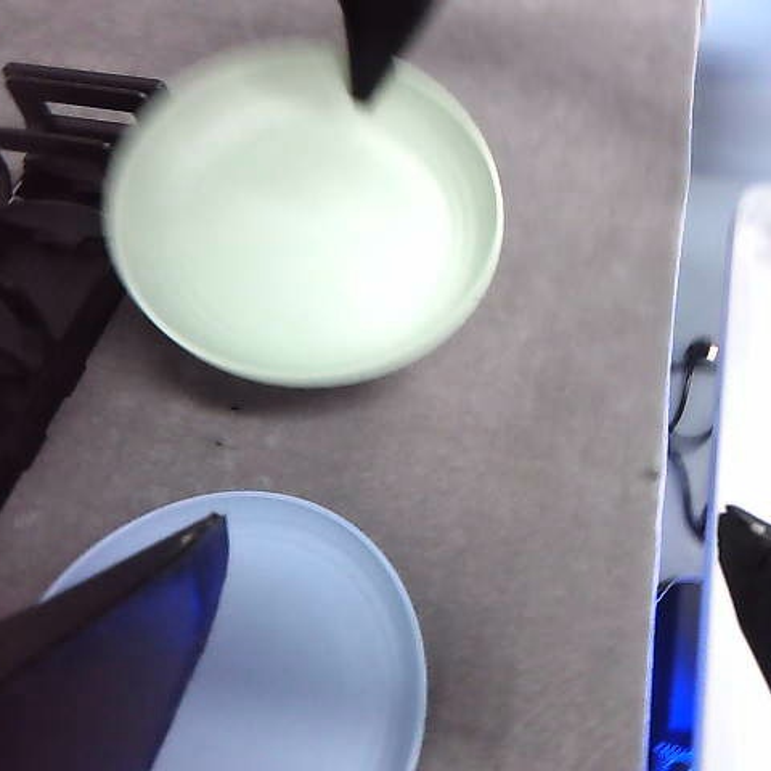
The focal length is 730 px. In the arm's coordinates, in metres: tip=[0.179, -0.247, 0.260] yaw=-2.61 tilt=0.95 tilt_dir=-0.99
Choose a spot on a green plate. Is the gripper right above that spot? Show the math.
Green plate: at (307, 233)
Spot straight below the gripper: (520, 743)
Gap right in the picture ≈ -0.110 m
Gap up in the picture ≈ 0.259 m
Picture right, in the arm's axes = (cos(yaw), sin(yaw)) = (cos(-2.61), sin(-2.61)) = (-0.862, -0.507)
Picture up, in the arm's axes = (-sin(yaw), cos(yaw)) = (0.507, -0.862)
Move = gap right × picture right + gap up × picture up = -0.110 × (-0.862, -0.507) + 0.259 × (0.507, -0.862) = (0.226, -0.167) m
New position = tip + move = (0.179, -0.247) + (0.226, -0.167) = (0.405, -0.414) m
Distance to move = √(0.226² + (-0.167)²) = 0.281 m
Lined up (within 0.02 m)? 0.281 ≥ 0.02, so no
